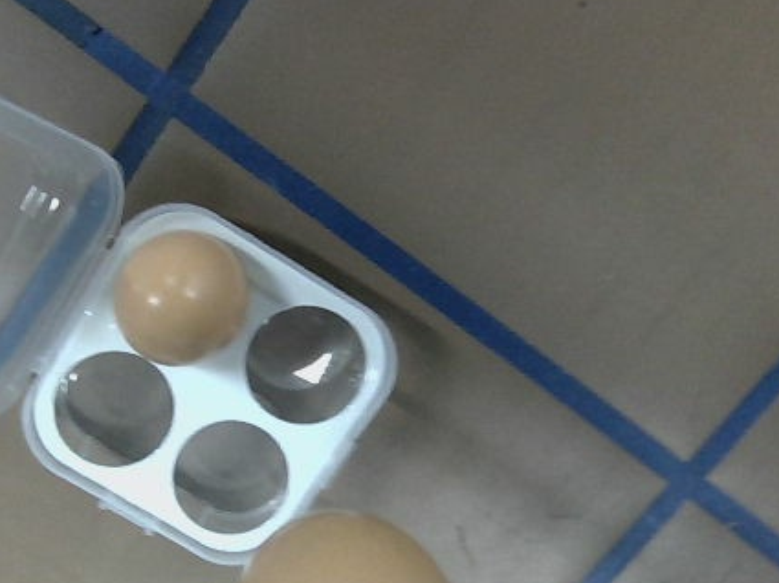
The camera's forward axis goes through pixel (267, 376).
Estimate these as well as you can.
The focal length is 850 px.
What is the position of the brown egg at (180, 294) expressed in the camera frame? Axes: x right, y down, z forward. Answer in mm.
(-26, -25, 253)
